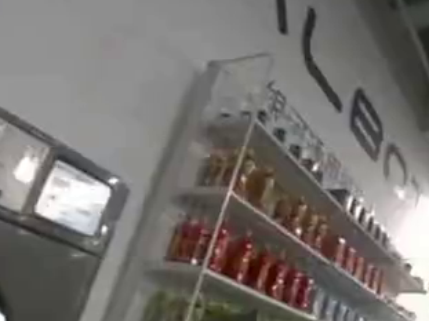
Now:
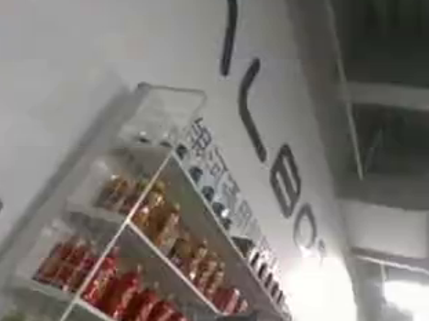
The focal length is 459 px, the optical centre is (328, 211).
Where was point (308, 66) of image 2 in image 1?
[364, 2]
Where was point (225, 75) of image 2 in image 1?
[285, 32]
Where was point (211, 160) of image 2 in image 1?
[291, 120]
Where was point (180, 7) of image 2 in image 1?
out of view
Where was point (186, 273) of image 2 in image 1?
[292, 230]
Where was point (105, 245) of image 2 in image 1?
[216, 218]
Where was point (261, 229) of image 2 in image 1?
[352, 176]
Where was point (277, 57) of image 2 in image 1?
[331, 0]
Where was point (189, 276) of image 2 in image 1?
[295, 233]
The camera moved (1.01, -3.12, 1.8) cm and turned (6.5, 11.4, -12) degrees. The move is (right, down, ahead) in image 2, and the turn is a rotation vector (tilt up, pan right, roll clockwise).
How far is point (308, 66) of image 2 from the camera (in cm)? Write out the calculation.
Same point in image 1: (364, 2)
Lens distortion: small
Without the rotation = (364, 2) rotated by (-6.5, -11.4, 12) degrees = (309, 65)
Shift in x = 309 - 308 = 1 px, too small to triangulate
Depth ≈ 372.2 cm
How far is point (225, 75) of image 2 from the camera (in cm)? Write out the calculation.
Same point in image 1: (285, 32)
Lens distortion: small
Without the rotation = (285, 32) rotated by (-6.5, -11.4, 12) degrees = (227, 71)
Shift in y = 71 - 75 = -4 px, too small to triangulate
Depth ≈ 268.2 cm
